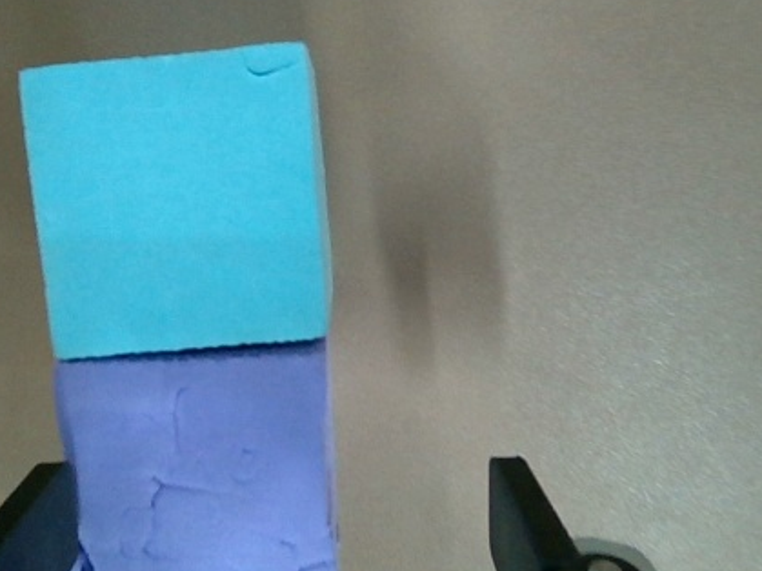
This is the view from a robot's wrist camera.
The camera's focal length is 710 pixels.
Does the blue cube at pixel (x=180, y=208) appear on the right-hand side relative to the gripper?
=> no
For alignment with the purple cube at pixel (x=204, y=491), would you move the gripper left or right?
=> left
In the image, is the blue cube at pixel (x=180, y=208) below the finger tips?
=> no
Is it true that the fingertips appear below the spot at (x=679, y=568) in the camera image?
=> no
